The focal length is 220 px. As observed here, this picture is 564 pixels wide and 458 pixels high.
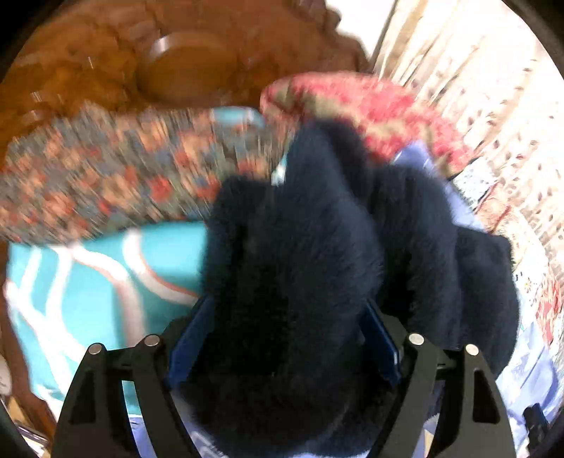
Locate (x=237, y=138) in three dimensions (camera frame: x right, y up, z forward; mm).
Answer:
(-45, 100, 194)

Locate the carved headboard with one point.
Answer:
(176, 59)

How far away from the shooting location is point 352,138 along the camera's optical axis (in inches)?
5.01

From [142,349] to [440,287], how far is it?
0.164 m

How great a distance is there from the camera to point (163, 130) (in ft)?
0.583

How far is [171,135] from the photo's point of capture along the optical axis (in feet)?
0.584

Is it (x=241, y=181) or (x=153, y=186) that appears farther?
(x=153, y=186)

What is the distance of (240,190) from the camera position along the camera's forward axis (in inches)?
4.35

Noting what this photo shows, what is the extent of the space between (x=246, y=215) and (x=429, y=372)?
105 mm

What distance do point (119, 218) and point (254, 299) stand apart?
0.144 m

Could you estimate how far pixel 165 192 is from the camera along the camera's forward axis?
0.170 meters

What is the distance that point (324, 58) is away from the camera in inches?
21.85

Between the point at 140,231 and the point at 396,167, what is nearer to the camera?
the point at 396,167

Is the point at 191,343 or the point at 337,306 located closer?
the point at 191,343

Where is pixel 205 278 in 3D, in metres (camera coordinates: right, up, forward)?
(-0.043, -0.021, 0.115)

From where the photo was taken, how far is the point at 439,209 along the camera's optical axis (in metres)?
0.123

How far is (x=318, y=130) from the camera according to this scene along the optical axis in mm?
118

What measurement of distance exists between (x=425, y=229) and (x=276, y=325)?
10.8 cm
